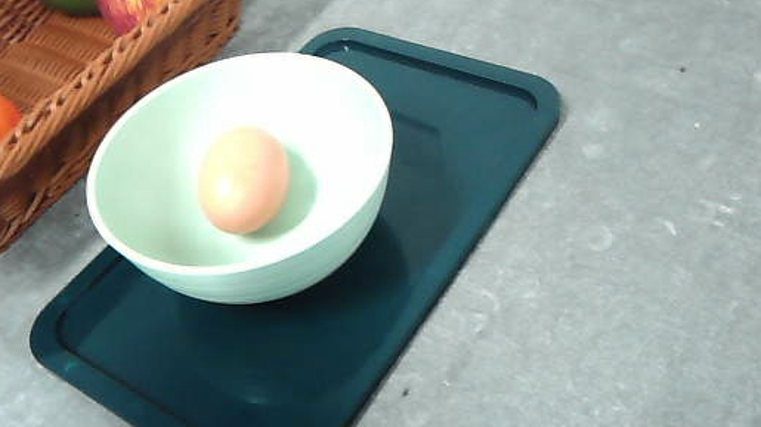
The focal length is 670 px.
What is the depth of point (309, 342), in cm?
30.0
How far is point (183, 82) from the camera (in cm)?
32.6
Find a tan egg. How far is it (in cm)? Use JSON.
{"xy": [243, 180], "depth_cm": 30.9}
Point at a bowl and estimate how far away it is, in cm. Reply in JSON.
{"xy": [318, 123], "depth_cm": 33.0}
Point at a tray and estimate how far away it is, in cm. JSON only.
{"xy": [458, 147], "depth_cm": 35.2}
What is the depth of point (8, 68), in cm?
44.6
